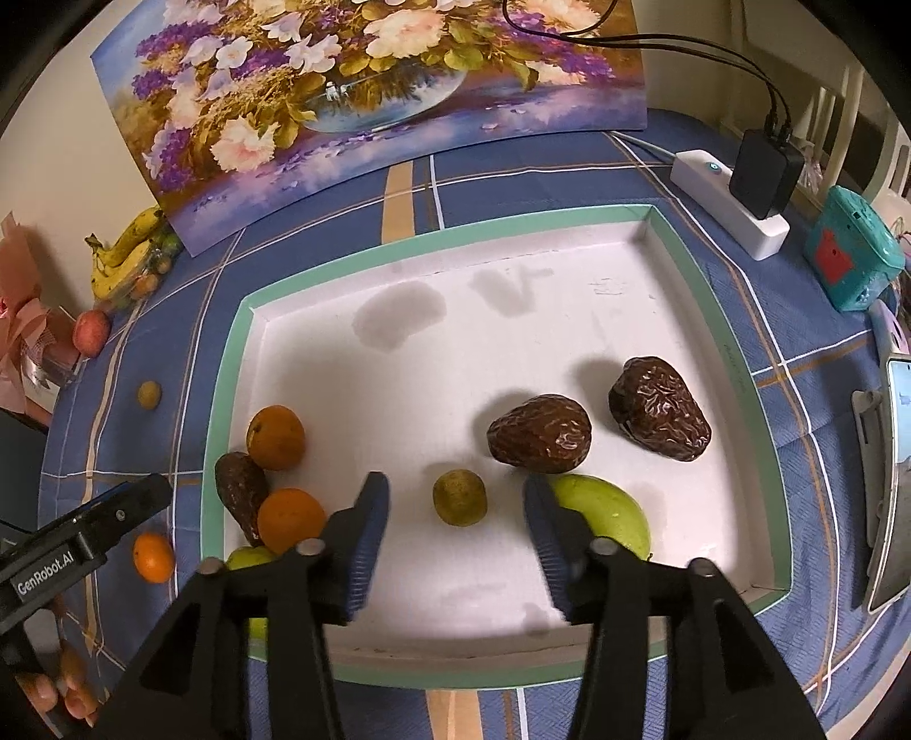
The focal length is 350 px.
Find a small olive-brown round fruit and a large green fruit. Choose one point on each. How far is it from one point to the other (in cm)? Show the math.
Small olive-brown round fruit: pixel (460, 494), depth ≈ 13.9 cm
Large green fruit: pixel (612, 512), depth ≈ 10.9 cm
Gap in the image plane ≈ 5.3 cm
Depth gap = 13.9 − 10.9 = 3.0 cm
Total distance = √(gap in the image plane² + depth gap²) = √(5.3² + 3.0²) = 6.1 cm
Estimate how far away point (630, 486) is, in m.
0.143
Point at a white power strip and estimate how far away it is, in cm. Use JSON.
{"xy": [697, 173], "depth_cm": 19.4}
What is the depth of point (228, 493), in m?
0.155
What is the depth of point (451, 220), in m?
0.235
